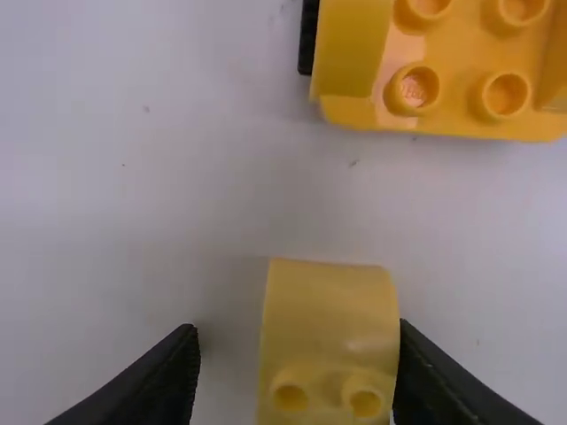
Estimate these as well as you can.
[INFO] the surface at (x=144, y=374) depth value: 6.5cm
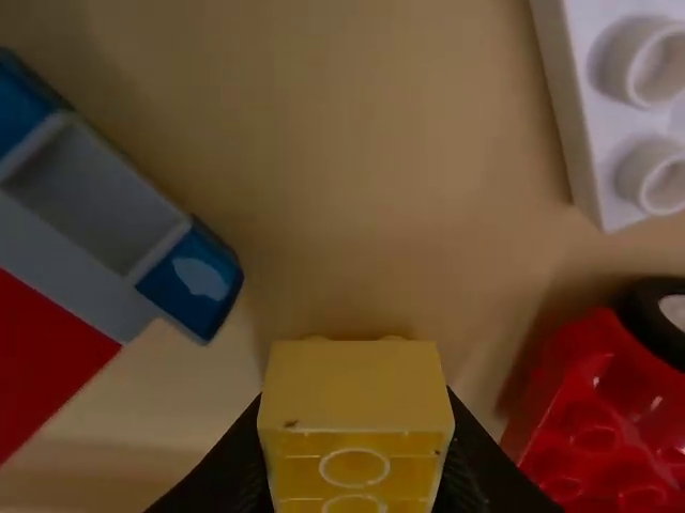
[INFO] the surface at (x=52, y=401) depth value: 6.2cm
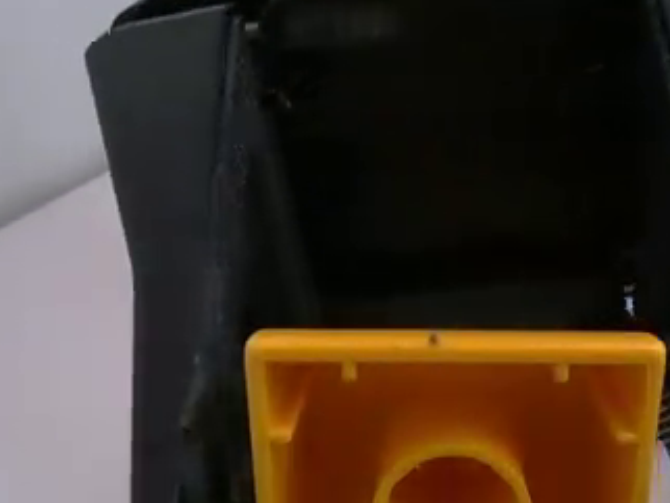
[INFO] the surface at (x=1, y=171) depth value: 56.1cm
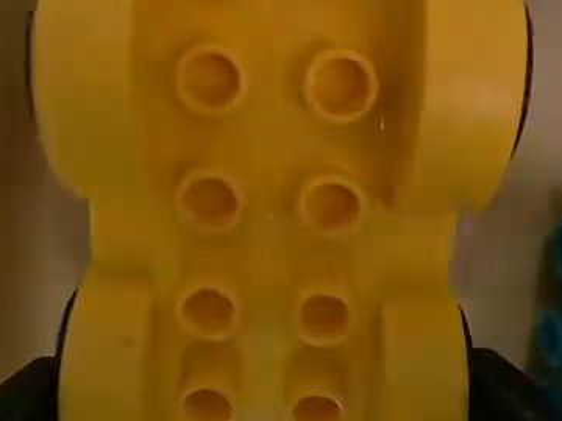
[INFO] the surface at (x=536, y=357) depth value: 11.6cm
